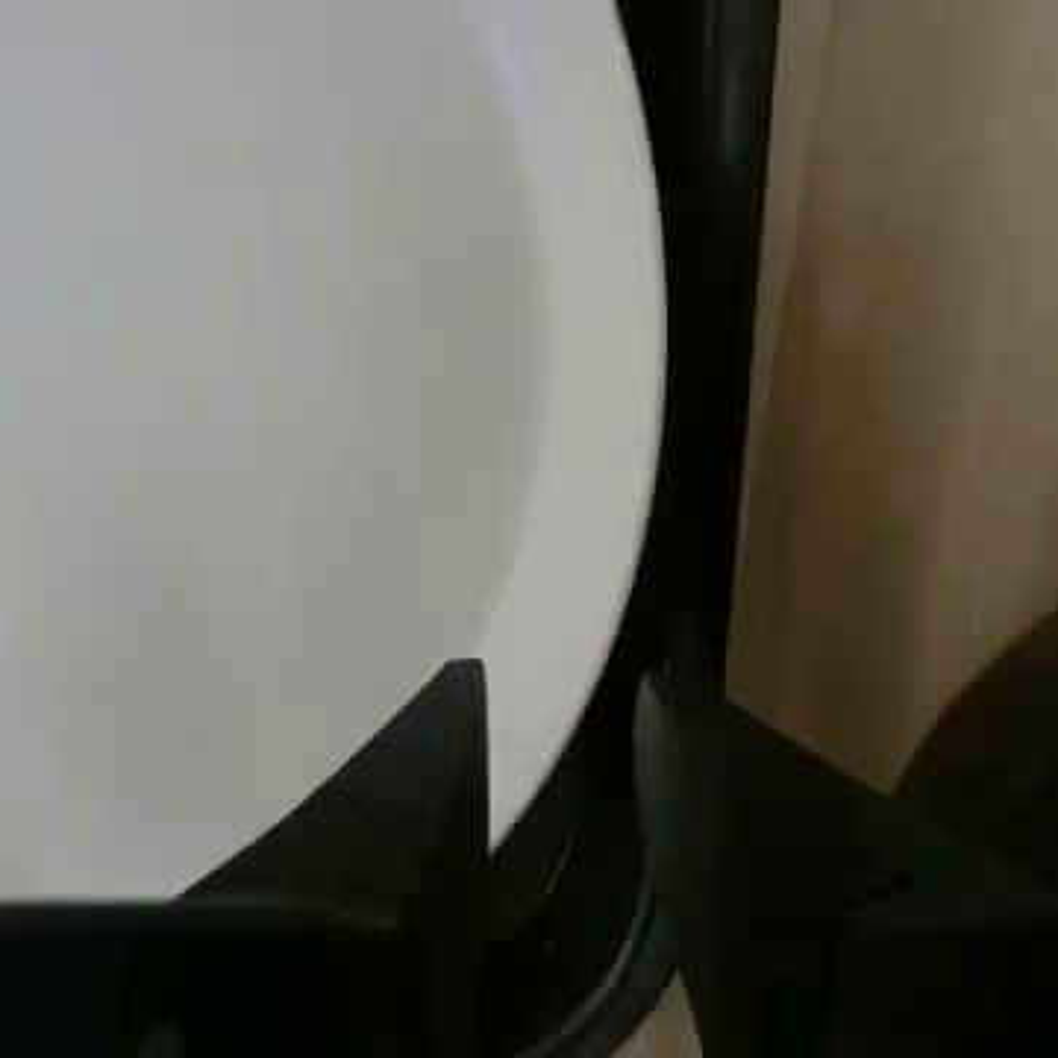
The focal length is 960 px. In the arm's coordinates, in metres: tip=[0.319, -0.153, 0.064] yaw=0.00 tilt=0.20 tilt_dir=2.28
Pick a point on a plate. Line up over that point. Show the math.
Plate: at (98, 318)
Where the gripper would land: (578, 580)
Offset right in the picture ~ -0.098 m
Offset up in the picture ~ 0.046 m
Picture right, in the arm's axes = (cos(yaw), sin(yaw)) = (cos(0.00), sin(0.00)) = (1.000, 0.000)
Picture up, in the arm's axes = (-sin(yaw), cos(yaw)) = (0.000, 1.000)
Move = offset right * picture right + offset up * picture up = -0.098 * (1.000, 0.000) + 0.046 * (0.000, 1.000) = (-0.098, 0.046) m
New position = tip + move = (0.319, -0.153) + (-0.098, 0.046) = (0.221, -0.107) m
Distance to move = sqrt((-0.098)**2 + 0.046**2) = 0.108 m
Lined up before the move (within 0.02 m)? 0.108 >= 0.02, so no
